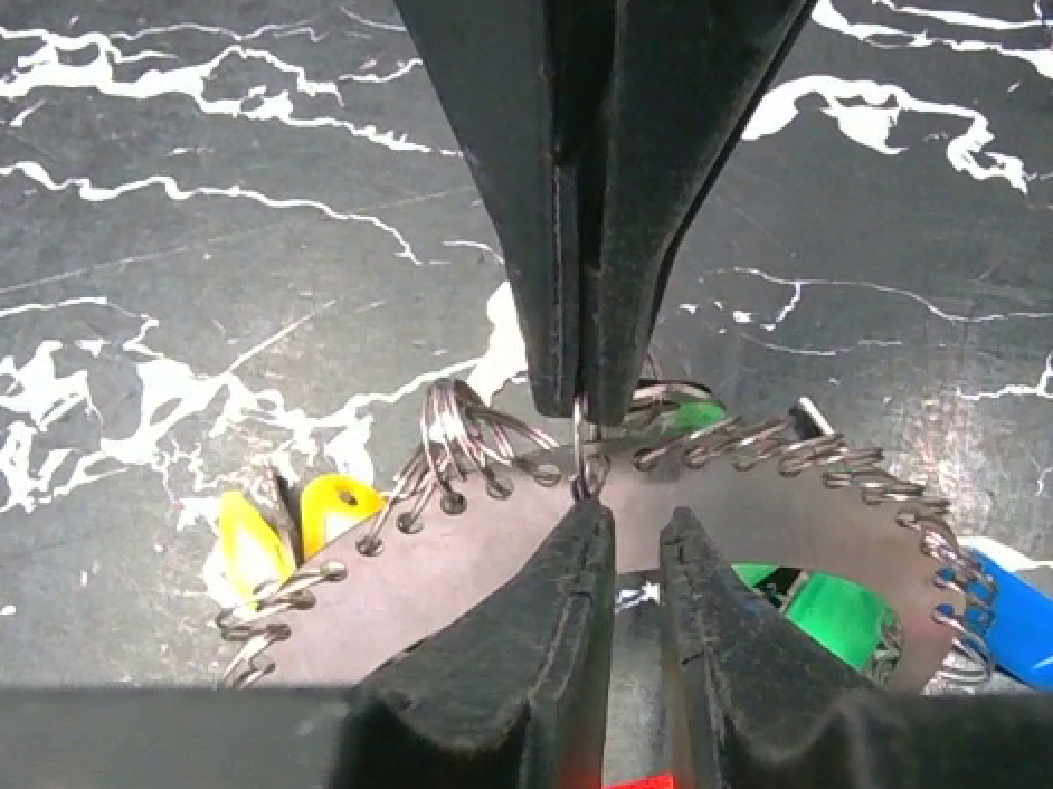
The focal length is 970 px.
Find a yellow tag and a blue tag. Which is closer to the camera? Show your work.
Yellow tag: pixel (334, 497), depth ≈ 22.0 cm
Blue tag: pixel (1051, 651), depth ≈ 19.8 cm
Comparison: 19.8 < 22.0
Closer: blue tag
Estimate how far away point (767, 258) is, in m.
0.250
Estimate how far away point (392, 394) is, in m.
0.238
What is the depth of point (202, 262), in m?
0.254
